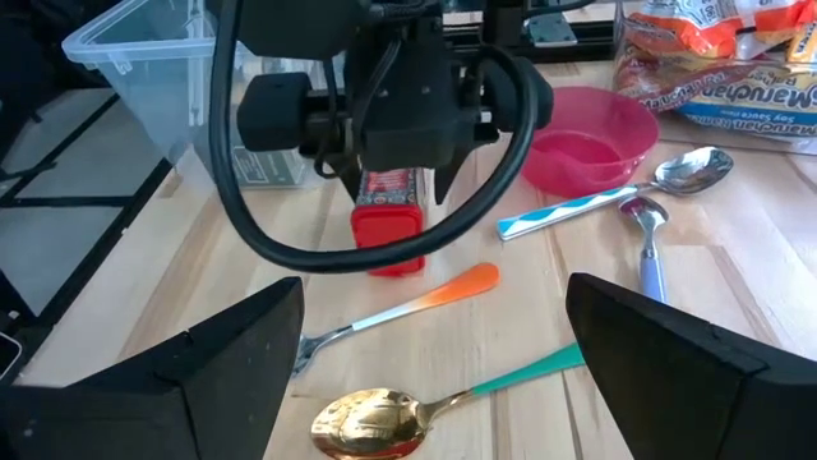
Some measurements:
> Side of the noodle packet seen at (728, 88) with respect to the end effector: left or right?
right
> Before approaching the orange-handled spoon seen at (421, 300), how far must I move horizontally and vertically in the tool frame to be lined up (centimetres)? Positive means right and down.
(-0.1, 9.5)
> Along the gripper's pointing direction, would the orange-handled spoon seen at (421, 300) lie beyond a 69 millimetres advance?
yes
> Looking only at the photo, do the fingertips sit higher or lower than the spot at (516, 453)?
higher
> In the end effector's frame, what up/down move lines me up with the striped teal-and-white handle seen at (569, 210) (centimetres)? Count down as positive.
4.7
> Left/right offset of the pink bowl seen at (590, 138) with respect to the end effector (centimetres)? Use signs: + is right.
16.5
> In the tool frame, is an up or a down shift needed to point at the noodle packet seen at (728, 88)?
up
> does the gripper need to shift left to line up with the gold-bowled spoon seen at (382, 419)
yes
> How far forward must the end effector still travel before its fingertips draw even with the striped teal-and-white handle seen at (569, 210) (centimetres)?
21.5
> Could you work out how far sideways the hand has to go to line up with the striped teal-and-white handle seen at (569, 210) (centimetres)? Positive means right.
11.7
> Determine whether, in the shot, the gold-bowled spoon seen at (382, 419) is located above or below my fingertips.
below
